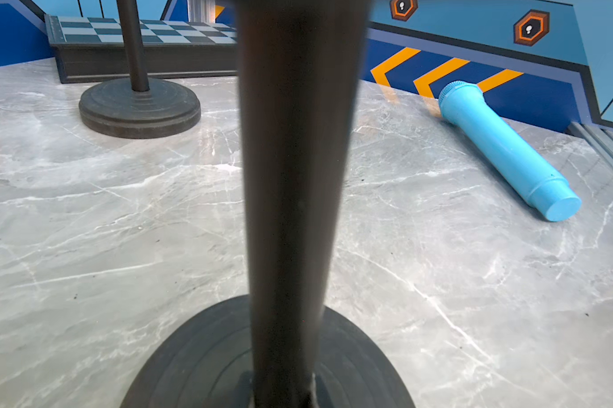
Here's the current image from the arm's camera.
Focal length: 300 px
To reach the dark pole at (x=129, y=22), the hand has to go left.
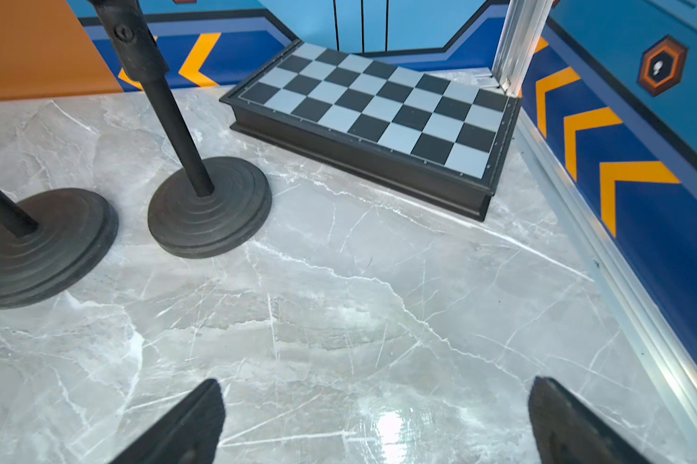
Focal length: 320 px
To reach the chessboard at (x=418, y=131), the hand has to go right.
